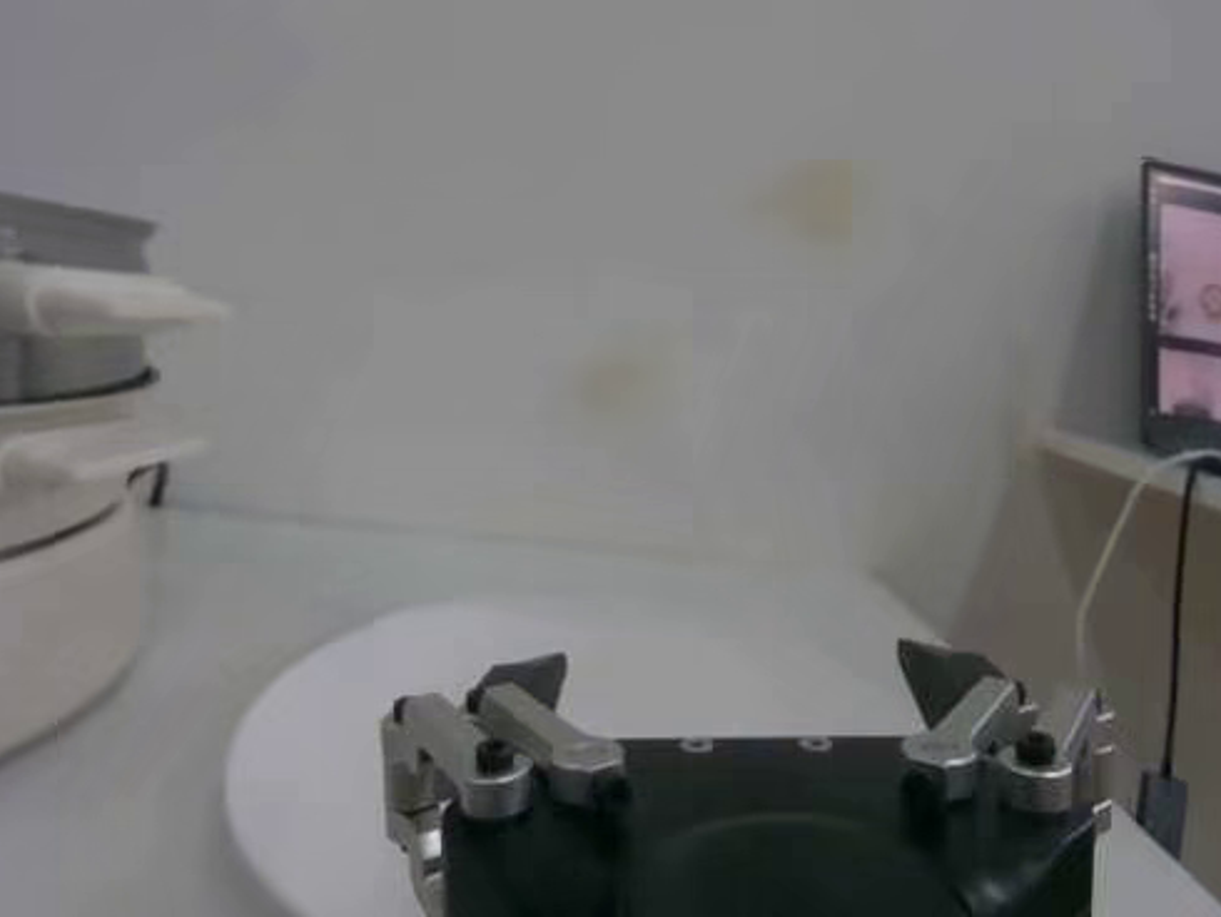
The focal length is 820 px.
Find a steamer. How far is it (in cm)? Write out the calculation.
Location: (11, 576)
Endpoints: (59, 205), (59, 723)
Span in the image = 723 - 205 = 518 px
True span ~ 21.4 cm
Depth = focal length * true span / span in the image = 820 * 21.4 / 518 = 33.9 cm
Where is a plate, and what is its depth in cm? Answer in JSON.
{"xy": [320, 723], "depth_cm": 35.9}
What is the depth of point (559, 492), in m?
0.717
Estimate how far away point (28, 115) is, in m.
0.604
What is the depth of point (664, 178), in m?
0.678
